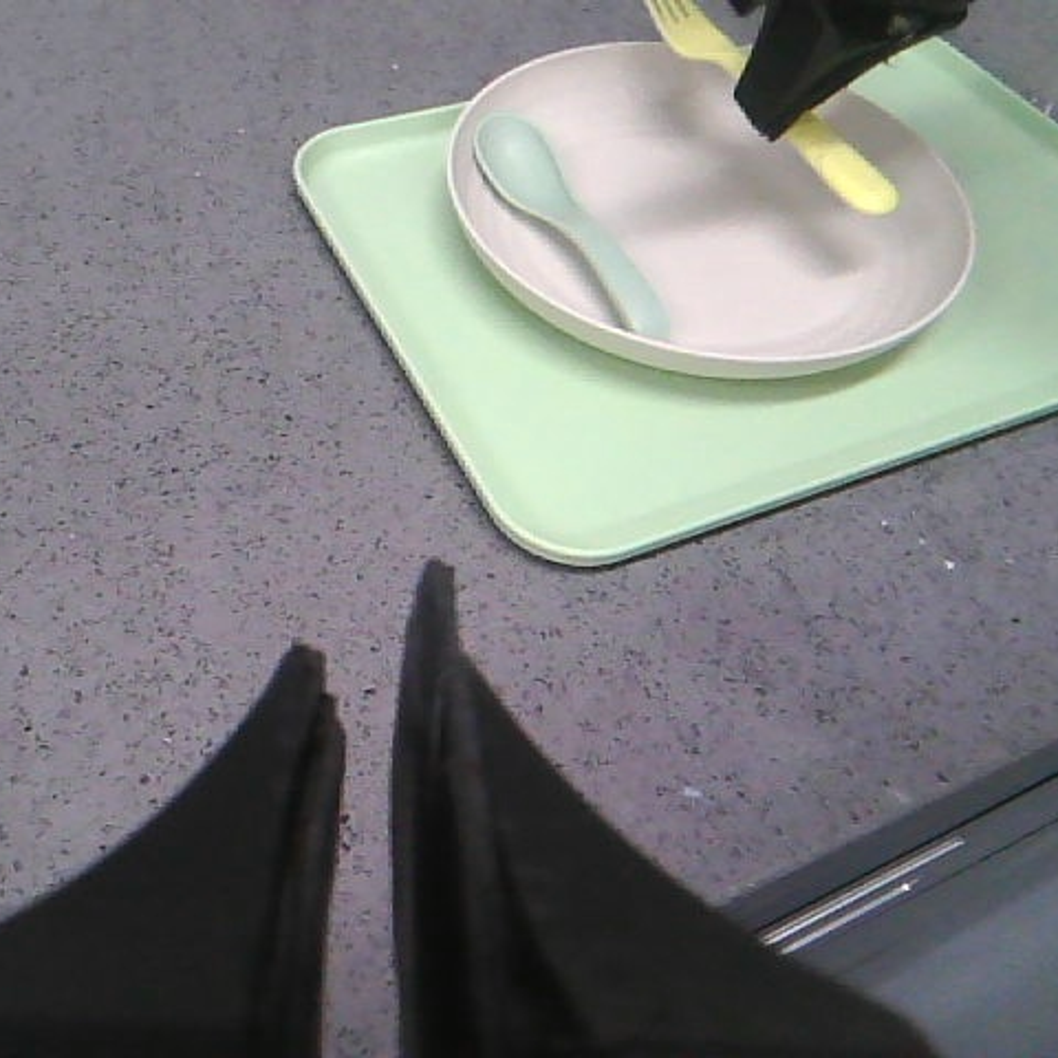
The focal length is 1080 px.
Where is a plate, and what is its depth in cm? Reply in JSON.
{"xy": [776, 281], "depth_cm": 47.3}
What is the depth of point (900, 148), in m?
0.502
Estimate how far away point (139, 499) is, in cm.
38.7
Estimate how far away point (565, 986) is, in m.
0.063
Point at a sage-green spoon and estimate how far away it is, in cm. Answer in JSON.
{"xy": [516, 164], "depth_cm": 49.3}
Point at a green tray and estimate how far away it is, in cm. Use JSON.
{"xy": [600, 461], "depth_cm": 40.4}
